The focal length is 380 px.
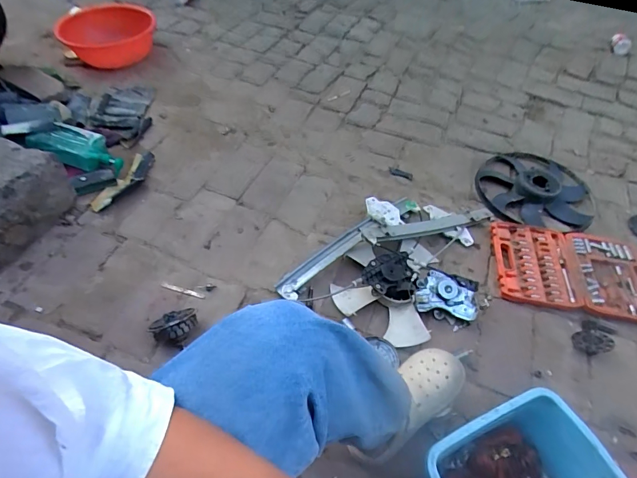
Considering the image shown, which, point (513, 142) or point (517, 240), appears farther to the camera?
point (513, 142)

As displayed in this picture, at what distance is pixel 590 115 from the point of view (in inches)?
55.72

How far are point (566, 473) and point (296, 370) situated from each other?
574mm

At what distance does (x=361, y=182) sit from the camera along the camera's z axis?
1.17m

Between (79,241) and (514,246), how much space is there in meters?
1.12

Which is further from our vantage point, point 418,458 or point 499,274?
point 499,274

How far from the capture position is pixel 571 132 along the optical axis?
136.4 cm

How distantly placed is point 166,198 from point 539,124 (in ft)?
4.24

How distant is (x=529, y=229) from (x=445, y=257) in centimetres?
25.4

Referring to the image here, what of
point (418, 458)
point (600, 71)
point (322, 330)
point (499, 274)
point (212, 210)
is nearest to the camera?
point (322, 330)

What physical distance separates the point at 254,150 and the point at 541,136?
3.204ft

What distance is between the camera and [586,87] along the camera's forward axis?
1421 mm

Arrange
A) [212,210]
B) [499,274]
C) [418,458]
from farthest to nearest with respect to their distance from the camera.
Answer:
[212,210], [499,274], [418,458]

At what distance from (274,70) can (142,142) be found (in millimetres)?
626

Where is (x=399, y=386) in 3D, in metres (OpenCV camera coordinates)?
(0.126, 0.228, 0.595)

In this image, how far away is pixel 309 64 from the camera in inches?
61.44

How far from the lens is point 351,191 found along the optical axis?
1.16 meters

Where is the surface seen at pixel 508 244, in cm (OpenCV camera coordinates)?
(49.9, 1.4, 101.1)

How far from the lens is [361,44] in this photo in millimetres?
1481

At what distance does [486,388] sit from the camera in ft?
2.61

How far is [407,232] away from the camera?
38.62 inches

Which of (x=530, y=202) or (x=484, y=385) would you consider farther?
(x=530, y=202)

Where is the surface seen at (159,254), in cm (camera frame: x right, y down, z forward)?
(-40.1, 4.0, 97.1)
